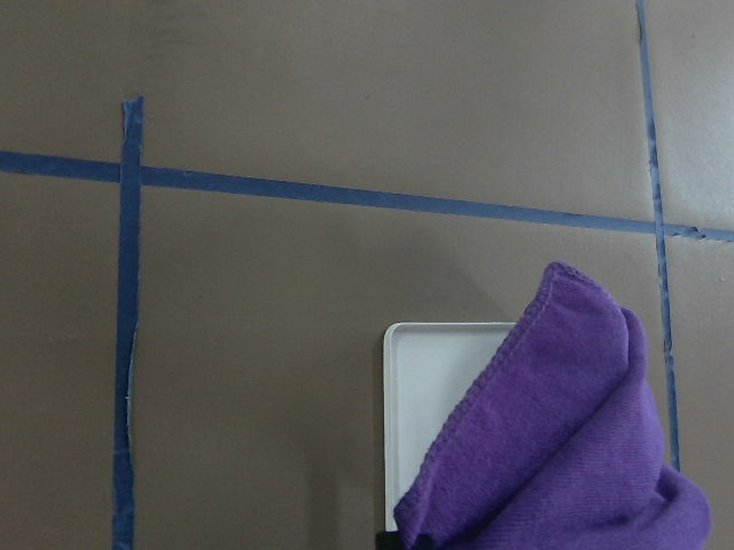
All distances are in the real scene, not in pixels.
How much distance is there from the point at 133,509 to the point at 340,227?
0.596ft

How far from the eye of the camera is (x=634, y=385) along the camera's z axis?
0.834ft

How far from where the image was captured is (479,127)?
371 millimetres

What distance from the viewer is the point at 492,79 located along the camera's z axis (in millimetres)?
380

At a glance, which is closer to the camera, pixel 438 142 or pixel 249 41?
pixel 249 41

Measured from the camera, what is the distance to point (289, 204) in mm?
305

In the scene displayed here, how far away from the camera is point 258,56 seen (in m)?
0.31

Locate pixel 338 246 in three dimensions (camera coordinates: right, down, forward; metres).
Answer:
(-0.017, -0.019, 0.316)

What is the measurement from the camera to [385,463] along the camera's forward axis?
313 millimetres

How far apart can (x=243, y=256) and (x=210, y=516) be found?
0.14 metres

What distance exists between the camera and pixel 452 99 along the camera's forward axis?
0.36 meters

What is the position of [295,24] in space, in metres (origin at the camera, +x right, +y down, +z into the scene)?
(-0.043, -0.151, 0.318)

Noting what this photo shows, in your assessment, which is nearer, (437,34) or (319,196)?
(319,196)

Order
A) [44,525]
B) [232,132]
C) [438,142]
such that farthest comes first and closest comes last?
[438,142] > [232,132] > [44,525]

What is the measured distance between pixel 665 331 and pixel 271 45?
0.37 m

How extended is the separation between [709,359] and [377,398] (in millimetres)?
317

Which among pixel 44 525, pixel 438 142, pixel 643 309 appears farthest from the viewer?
pixel 643 309

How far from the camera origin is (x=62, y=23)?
0.861 ft

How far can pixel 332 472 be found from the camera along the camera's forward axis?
0.987ft

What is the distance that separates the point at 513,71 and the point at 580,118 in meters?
0.07

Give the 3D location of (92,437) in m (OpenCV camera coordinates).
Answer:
(-0.130, 0.075, 0.252)

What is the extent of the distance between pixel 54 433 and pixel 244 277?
11.5 centimetres

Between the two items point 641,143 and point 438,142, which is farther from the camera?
point 641,143
